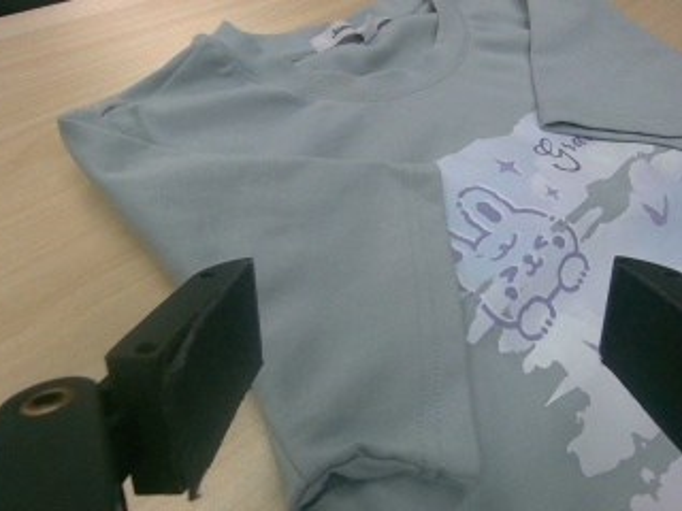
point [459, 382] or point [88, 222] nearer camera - Point [459, 382]
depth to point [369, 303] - 0.184 meters
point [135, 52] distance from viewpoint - 0.264 meters
